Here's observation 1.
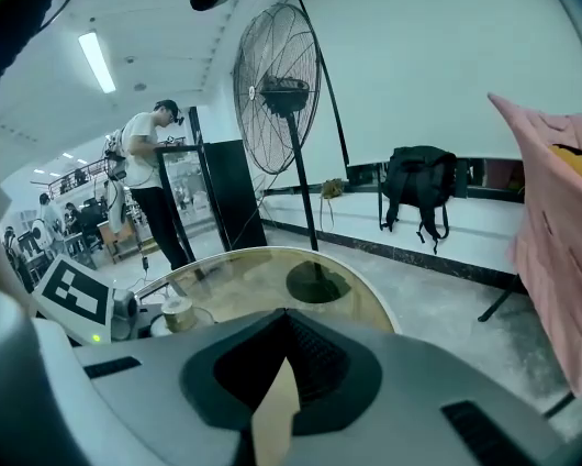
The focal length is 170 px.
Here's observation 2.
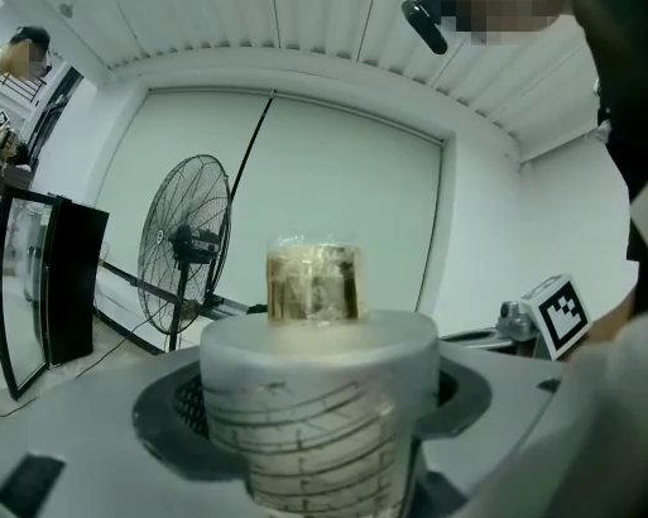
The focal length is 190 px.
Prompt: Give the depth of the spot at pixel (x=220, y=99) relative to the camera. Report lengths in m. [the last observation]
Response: approximately 1.38 m

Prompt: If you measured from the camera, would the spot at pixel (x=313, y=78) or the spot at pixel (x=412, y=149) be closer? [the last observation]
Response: the spot at pixel (x=313, y=78)

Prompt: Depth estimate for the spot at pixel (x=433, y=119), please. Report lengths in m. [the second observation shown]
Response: approximately 1.30 m

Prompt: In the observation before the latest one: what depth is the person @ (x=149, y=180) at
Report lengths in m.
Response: approximately 0.95 m

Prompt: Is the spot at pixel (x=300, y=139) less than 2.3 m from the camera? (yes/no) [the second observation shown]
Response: yes

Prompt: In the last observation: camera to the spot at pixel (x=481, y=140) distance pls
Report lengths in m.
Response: approximately 1.36 m

